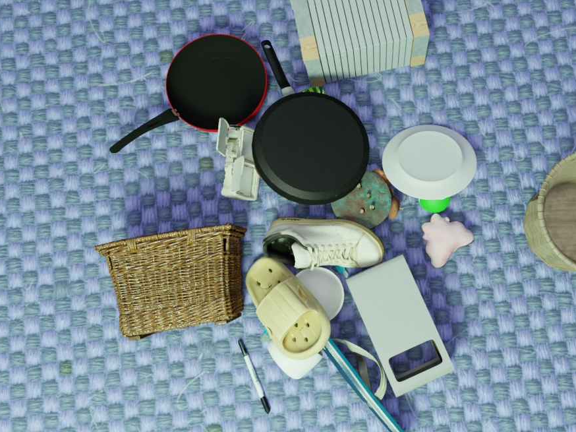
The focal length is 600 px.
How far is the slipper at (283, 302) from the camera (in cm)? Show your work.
Edges: (252, 264), (318, 353)
Actual size across the line of sight ≈ 20.3 cm
Size in pixels = √((318 − 252)² + (353 − 264)²) = 111 px
Depth = focal length × actual size ÷ size in pixels = 600 × 20.3 ÷ 111 = 109.7 cm
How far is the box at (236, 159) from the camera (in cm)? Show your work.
Edges: (225, 119), (234, 198)
Actual size across the line of sight ≈ 15.4 cm
Size in pixels = √((234 − 225)² + (198 − 119)²) = 80 px
Depth = focal length × actual size ÷ size in pixels = 600 × 15.4 ÷ 80 = 115.5 cm
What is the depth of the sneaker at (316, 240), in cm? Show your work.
Edges: (263, 244), (382, 244)
Actual size across the line of sight ≈ 22.8 cm
Size in pixels = 382 − 263 = 119 px
Depth = focal length × actual size ÷ size in pixels = 600 × 22.8 ÷ 119 = 115.0 cm
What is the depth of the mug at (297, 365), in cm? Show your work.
Edges: (267, 345), (321, 359)
Actual size across the line of sight ≈ 10.6 cm
Size in pixels = √((321 − 267)² + (359 − 345)²) = 56 px
Depth = focal length × actual size ÷ size in pixels = 600 × 10.6 ÷ 56 = 113.6 cm
